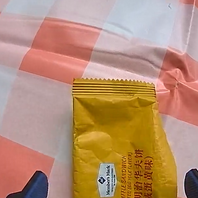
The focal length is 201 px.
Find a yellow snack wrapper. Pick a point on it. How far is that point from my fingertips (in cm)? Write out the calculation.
Where the fingertips would meet: pixel (115, 173), depth ≈ 13.1 cm
Yellow snack wrapper: pixel (120, 165), depth ≈ 13.2 cm
Forward = object depth − fingertip depth = 13.2 − 13.1 = 0.1 cm
Right of the fingertips ≈ 0.3 cm
Down from the fingertips ≈ -0.5 cm
Straight-line distance = √(forward² + right² + down²) = √(0.1² + 0.3² + (-0.5)²) = 0.6 cm
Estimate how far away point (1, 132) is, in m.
0.144
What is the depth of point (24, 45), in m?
0.154
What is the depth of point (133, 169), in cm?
13.1
